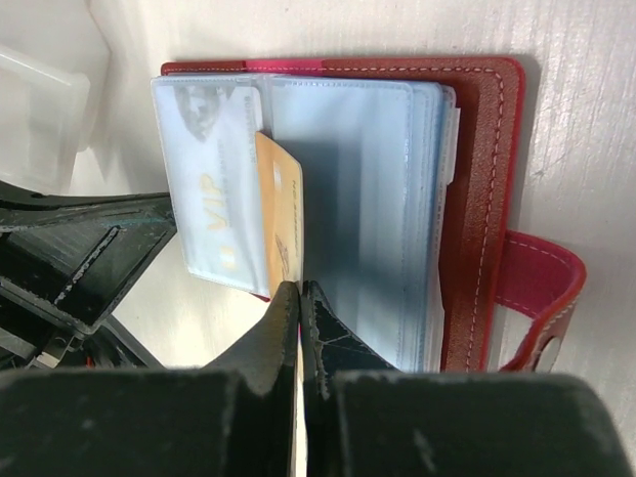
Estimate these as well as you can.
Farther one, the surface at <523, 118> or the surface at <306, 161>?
The surface at <306, 161>.
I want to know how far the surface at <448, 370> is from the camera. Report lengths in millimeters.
139mm.
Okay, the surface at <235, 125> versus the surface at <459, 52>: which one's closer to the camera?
The surface at <459, 52>.
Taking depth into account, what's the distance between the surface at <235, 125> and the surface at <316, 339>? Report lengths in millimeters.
102mm.
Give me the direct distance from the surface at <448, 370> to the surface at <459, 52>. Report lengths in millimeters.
92mm.
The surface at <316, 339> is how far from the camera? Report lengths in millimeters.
93mm.
